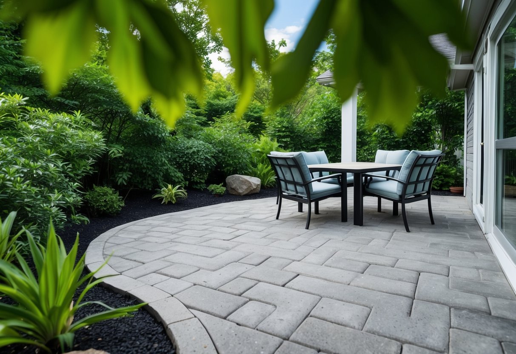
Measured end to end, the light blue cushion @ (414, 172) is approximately 54cm.
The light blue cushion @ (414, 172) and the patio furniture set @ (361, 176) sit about 59cm from each other.
